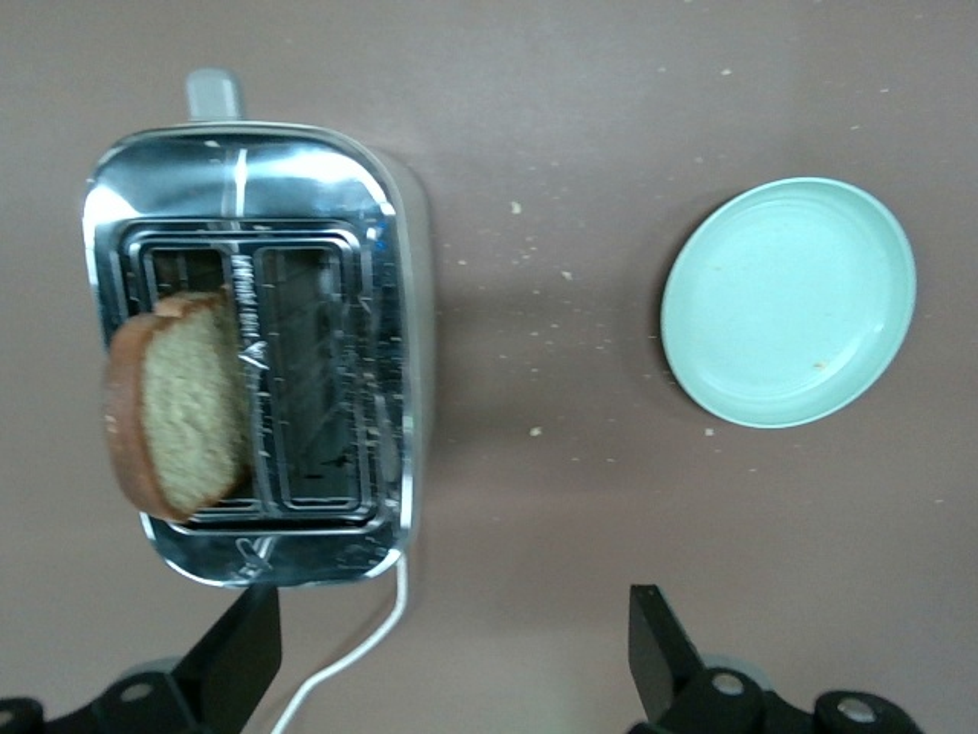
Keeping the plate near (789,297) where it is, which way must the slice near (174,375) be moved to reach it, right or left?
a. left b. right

b

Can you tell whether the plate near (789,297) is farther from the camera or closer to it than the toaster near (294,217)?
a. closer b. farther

b

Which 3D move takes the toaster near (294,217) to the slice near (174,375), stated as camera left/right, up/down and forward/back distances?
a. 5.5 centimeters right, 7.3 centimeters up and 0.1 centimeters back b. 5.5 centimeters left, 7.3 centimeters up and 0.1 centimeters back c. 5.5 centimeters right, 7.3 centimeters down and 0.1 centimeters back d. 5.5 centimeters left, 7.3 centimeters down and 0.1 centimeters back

d

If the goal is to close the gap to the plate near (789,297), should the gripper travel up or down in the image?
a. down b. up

b

